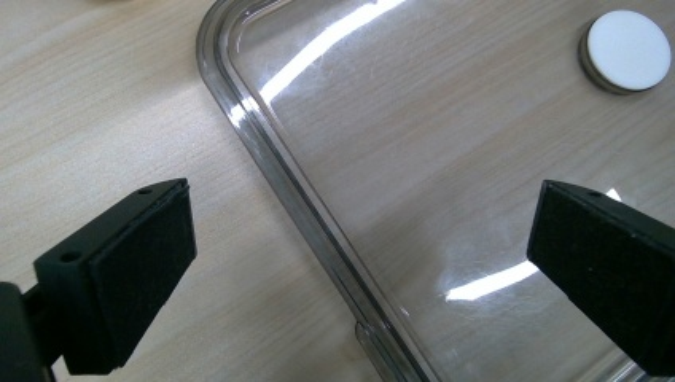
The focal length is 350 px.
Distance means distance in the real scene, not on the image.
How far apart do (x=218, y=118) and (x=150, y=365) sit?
90mm

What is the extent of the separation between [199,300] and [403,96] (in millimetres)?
108

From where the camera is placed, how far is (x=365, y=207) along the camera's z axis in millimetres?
130

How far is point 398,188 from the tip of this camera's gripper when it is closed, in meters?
0.02

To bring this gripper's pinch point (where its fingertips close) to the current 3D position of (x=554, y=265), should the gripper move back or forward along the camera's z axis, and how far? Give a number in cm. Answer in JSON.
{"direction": "back", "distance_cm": 3.2}

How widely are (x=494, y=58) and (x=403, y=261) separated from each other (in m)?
0.09

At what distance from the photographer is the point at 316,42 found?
13.8cm

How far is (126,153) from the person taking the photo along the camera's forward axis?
0.13m

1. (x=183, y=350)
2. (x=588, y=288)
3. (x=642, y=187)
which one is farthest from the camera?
(x=642, y=187)

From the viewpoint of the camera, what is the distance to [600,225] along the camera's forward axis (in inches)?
2.62

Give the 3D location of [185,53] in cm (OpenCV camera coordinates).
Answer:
(-5.9, -5.4, 13.3)

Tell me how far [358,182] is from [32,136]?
0.394 feet

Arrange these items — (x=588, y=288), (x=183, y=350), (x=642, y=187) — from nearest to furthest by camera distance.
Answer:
1. (x=588, y=288)
2. (x=183, y=350)
3. (x=642, y=187)

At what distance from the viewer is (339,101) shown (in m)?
0.14

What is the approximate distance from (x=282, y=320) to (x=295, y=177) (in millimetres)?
51

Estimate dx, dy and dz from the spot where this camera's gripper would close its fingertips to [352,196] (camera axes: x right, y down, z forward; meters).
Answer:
(-0.004, 0.000, 0.018)

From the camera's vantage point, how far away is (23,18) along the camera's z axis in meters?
0.13

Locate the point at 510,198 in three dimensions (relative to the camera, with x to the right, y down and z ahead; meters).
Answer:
(0.067, 0.003, 0.134)

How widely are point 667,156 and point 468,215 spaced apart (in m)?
0.09

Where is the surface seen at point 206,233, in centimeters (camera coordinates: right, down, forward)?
(-4.7, 1.5, 12.4)

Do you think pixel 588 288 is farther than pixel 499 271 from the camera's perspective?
No

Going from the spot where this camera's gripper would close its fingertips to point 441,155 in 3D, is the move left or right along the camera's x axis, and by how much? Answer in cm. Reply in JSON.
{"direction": "right", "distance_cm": 3.1}

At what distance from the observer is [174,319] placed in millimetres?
119

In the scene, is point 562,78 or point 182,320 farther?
point 562,78

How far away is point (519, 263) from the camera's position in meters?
0.13

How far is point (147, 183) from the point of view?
0.12 meters

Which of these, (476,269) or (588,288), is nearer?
(588,288)
